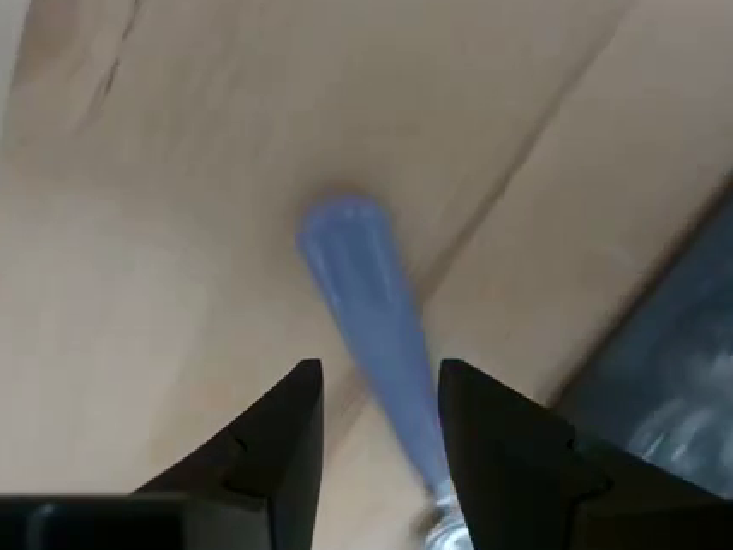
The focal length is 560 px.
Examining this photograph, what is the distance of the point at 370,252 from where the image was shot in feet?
0.380

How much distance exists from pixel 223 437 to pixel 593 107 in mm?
93

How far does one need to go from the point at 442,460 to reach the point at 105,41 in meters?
0.128

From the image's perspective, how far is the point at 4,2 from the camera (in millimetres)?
82

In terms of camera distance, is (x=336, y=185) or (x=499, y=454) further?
(x=336, y=185)

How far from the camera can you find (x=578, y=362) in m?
0.150

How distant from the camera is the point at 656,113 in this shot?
4.56 inches

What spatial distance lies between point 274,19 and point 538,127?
0.055m

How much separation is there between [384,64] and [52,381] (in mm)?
97

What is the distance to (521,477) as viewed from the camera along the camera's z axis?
0.073 m

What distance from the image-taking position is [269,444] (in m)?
0.069

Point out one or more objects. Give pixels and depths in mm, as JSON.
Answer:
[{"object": "bluish utensil handle", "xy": [367, 331], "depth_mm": 126}]

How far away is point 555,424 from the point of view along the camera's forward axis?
0.079 meters

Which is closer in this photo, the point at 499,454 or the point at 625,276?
the point at 499,454

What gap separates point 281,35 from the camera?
9.3 centimetres

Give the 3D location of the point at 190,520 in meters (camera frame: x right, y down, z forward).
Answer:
(-0.011, 0.015, 0.034)

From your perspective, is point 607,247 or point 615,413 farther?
point 615,413

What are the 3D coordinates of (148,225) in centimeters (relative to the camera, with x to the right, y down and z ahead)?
(-4.2, -1.0, 10.6)
